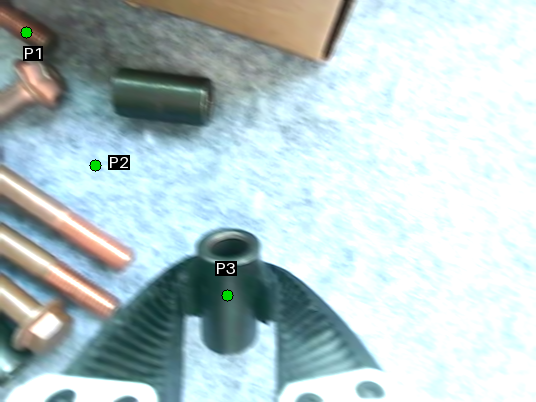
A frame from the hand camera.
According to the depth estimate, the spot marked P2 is 145 mm from the camera.
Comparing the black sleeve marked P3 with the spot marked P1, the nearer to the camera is the black sleeve marked P3.
